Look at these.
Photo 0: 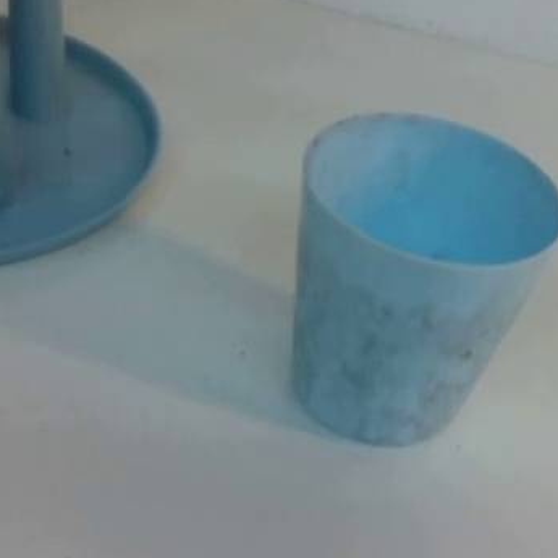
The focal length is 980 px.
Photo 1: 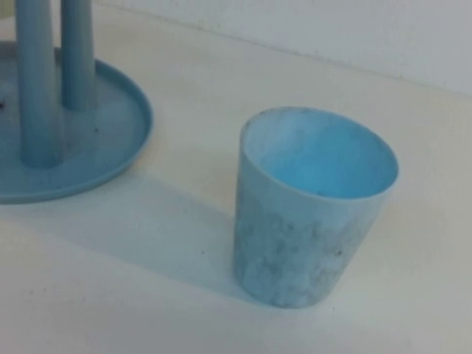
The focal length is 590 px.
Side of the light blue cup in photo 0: right.
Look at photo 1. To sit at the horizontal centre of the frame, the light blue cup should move left.
